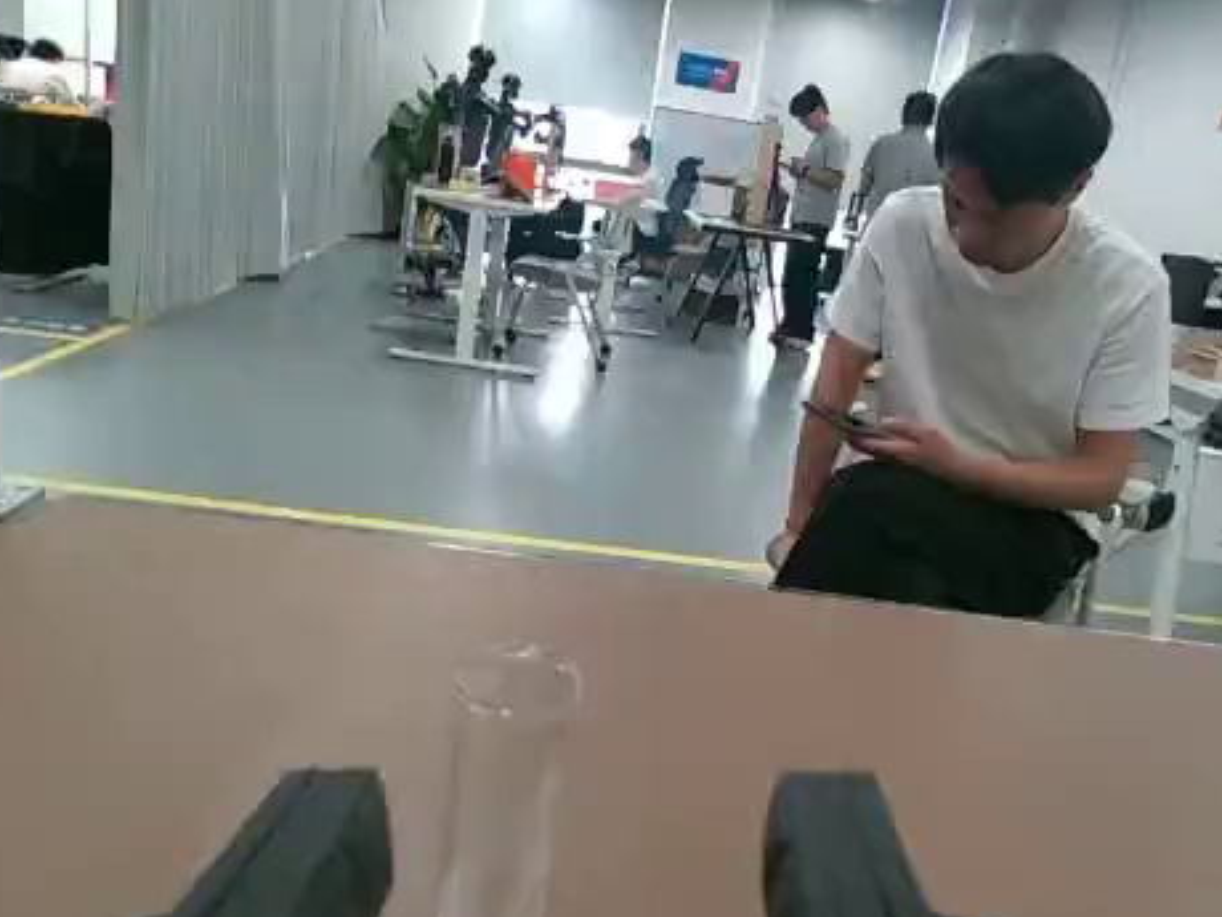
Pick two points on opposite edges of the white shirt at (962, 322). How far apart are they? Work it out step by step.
Real size ≈ 46.4 cm
Edges: (833, 303), (1169, 353)
Size in pixels = √((1169 - 833)² + (353 - 303)²) = 340 px
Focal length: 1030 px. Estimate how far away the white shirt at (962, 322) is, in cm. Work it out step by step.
Depth = focal length · real size / size in pixels = 1030 · 46.4 / 340 = 140.6 cm
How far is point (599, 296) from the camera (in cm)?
528.9
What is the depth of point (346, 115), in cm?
652.6
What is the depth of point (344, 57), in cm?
630.6
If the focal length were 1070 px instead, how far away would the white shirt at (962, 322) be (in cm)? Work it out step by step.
Depth = focal length · real size / size in pixels = 1070 · 46.4 / 340 = 146.0 cm
